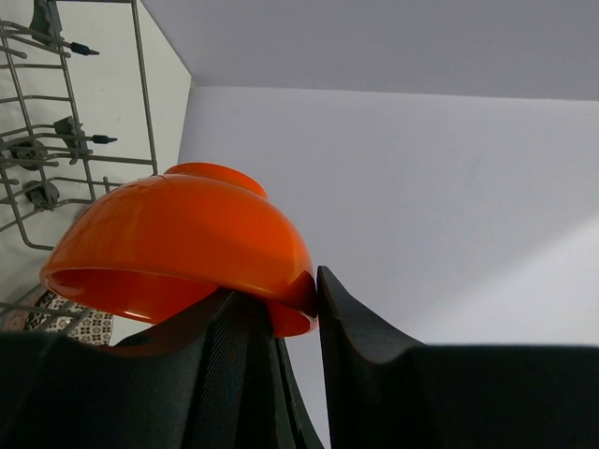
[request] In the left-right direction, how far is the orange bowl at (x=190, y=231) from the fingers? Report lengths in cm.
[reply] About 2.5 cm left, I think.
